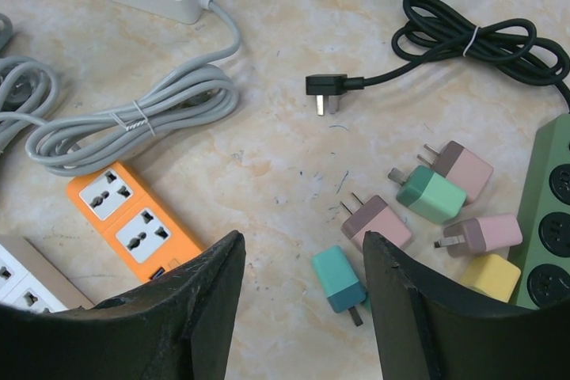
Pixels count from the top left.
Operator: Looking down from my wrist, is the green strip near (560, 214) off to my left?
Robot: No.
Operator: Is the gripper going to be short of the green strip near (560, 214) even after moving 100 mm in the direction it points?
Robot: No.
